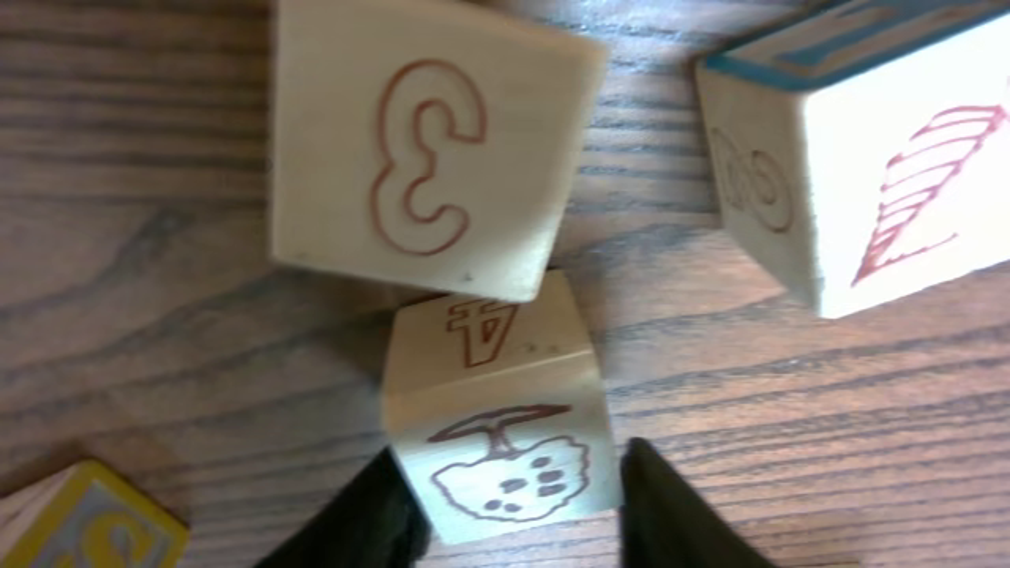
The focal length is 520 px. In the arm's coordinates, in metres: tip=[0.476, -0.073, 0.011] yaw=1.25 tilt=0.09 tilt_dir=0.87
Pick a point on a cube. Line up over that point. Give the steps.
Cube: pixel (496, 420)
Spot straight below the gripper: (501, 467)
Error right in the picture ≈ -0.002 m
Error up in the picture ≈ 0.021 m
Picture right, in the arm's axes = (cos(yaw), sin(yaw)) = (cos(1.25), sin(1.25)) = (0.315, 0.949)
Picture up, in the arm's axes = (-sin(yaw), cos(yaw)) = (-0.949, 0.315)
Move = error right · picture right + error up · picture up = -0.002 · (0.315, 0.949) + 0.021 · (-0.949, 0.315) = (-0.021, 0.005) m
Goal = tip + move = (0.476, -0.073) + (-0.021, 0.005) = (0.455, -0.068) m
Distance to move = √((-0.021)² + 0.005²) = 0.022 m
Lined up before moving (within 0.02 m)? 0.022 ≥ 0.02, so no
